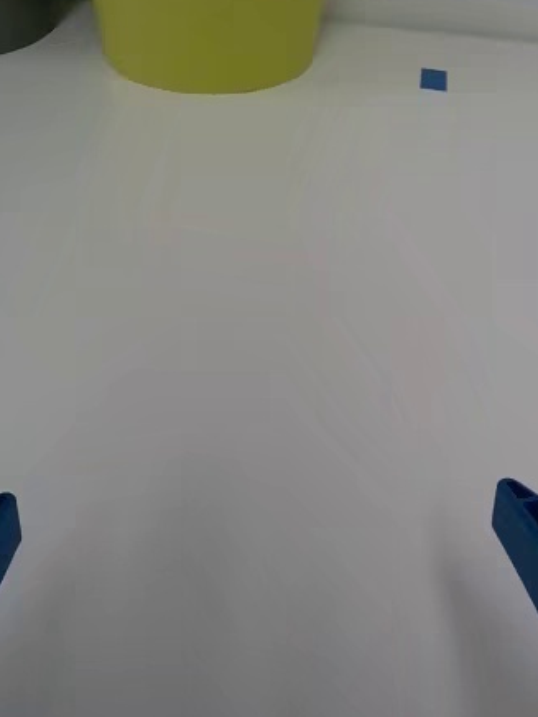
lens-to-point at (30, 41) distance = 473 mm.
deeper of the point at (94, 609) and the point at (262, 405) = The point at (262, 405).
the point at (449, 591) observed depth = 196 mm.
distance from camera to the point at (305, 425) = 236 mm.
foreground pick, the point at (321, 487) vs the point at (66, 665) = The point at (66, 665).
